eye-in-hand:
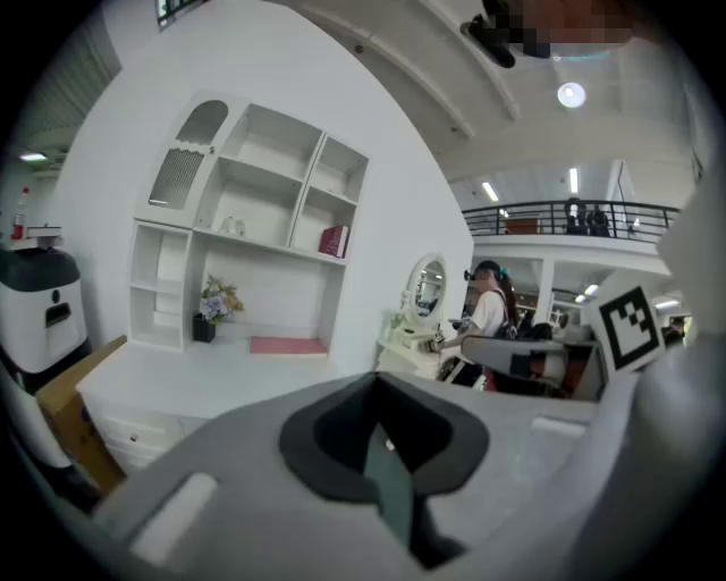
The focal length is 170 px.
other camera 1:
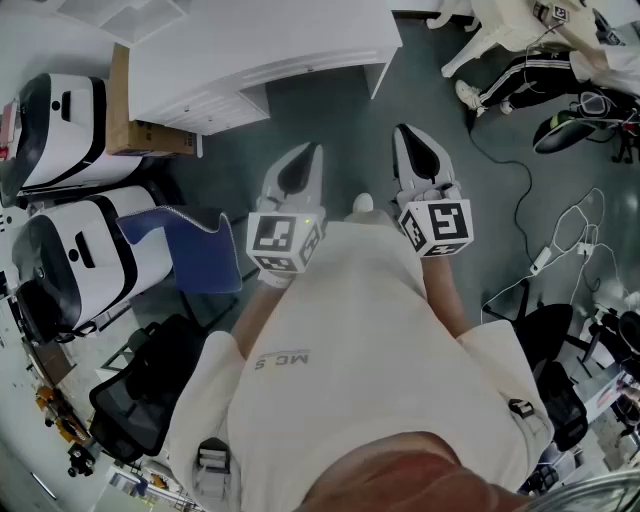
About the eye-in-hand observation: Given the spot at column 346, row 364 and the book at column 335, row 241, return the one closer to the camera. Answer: The book at column 335, row 241 is in front.
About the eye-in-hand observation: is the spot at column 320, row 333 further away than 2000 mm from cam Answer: No.
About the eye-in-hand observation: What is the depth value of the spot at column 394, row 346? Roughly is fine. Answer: 1302 mm from the camera.
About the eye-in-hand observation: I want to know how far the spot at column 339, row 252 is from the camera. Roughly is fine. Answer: Roughly 876 mm from the viewpoint.
